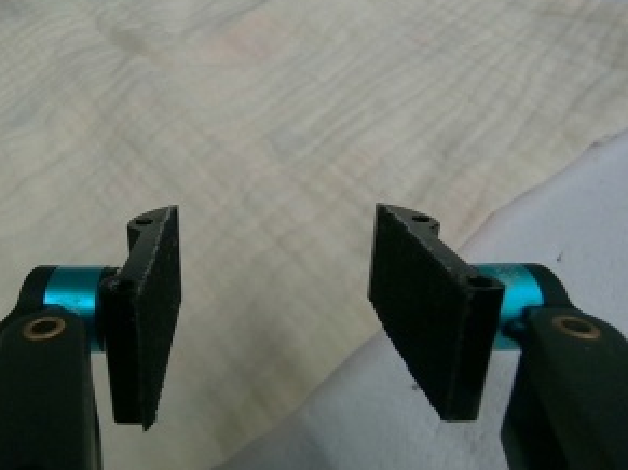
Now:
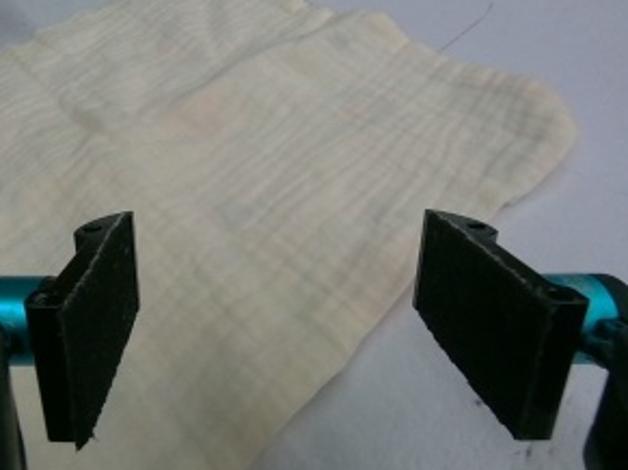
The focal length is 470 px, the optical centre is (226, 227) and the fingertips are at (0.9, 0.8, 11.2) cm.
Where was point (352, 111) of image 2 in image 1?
[419, 38]
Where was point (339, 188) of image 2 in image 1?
[403, 120]
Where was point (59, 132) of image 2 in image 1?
[97, 53]
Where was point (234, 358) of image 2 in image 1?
[286, 291]
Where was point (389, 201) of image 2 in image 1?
[460, 135]
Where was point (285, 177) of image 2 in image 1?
[343, 106]
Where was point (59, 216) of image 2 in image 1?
[97, 139]
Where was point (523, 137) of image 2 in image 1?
[620, 69]
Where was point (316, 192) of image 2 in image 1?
[377, 123]
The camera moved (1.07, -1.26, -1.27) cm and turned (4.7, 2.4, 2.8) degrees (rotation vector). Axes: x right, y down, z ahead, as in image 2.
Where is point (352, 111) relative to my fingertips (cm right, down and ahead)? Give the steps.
In image 1: (419, 38)
Lens distortion: small
Corrected for the turn = (419, 38) rotated by (-4.7, -2.4, -2.8) degrees = (383, 76)
Disparity in y = 76 - 111 = -35 px
Pixels from centre = 76 - 227 = -151 px
Depth = (focal length * move down - pixels from centre * move ahead) / disparity = (470 * (-1.26) - (-151) * (-1.27)) / (-35) = (-592.2 - 191.77) / (-35) = -783.97 / (-35) = 22.4 cm
Right of the camera = (x - centre x) * depth / focal length = (352 - 226) * 22.4 / 470 = 6.0 cm
Down from the camera = (y - centre y) * depth / focal length = (111 - 227) * 22.4 / 470 = -5.5 cm
From the fingertips = (right, down, depth) - fingertips = (6.0, -5.5, 22.4) - (0.9, 0.8, 11.2) = (5.1, -6.3, 11.2) cm
Would the fingertips close on that exact spot? no
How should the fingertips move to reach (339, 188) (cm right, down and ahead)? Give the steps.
In image 1: (403, 120)
Lens distortion: small
Corrected for the turn = (403, 120) rotated by (-4.7, -2.4, -2.8) degrees = (374, 153)
Disparity in x = 374 - 339 = 35 px
Pixels from centre = 374 - 226 = 148 px
Depth = (focal length * move right - pixels from centre * move ahead) / disparity = (470 * 1.07 - 148 * (-1.27)) / 35 = (502.9 - (-187.96)) / 35 = 690.86 / 35 = 19.7 cm
Right of the camera = (x - centre x) * depth / focal length = (339 - 226) * 19.7 / 470 = 4.7 cm
Down from the camera = (y - centre y) * depth / focal length = (188 - 227) * 19.7 / 470 = -1.6 cm
From the fingertips = (right, down, depth) - fingertips = (4.7, -1.6, 19.7) - (0.9, 0.8, 11.2) = (3.8, -2.4, 8.5) cm
Would the fingertips close on that exact spot? no
